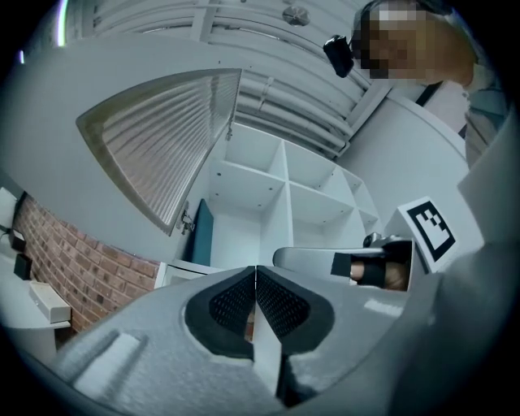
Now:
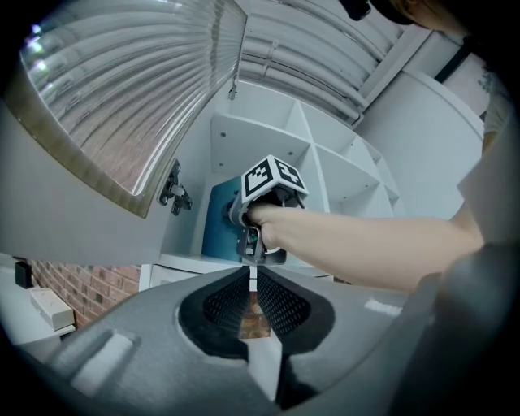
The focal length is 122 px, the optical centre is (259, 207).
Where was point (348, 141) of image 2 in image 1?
[328, 172]
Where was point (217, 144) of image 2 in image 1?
[214, 180]
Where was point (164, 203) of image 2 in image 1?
[179, 228]
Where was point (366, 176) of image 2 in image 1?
[341, 204]
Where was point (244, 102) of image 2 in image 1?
[238, 141]
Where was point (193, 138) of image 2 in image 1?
[197, 183]
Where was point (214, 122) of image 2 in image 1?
[212, 164]
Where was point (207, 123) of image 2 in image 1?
[207, 168]
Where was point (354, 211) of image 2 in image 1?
[332, 234]
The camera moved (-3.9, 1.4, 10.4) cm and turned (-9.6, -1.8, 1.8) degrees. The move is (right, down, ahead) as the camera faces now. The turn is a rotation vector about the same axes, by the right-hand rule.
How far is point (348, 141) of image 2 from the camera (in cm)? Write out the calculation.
Same point in image 1: (328, 172)
Lens distortion: too large to triangulate
Estimated depth: about 55.7 cm
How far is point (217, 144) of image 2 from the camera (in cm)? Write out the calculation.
Same point in image 1: (214, 180)
Lens distortion: too large to triangulate
Estimated depth: about 32.6 cm
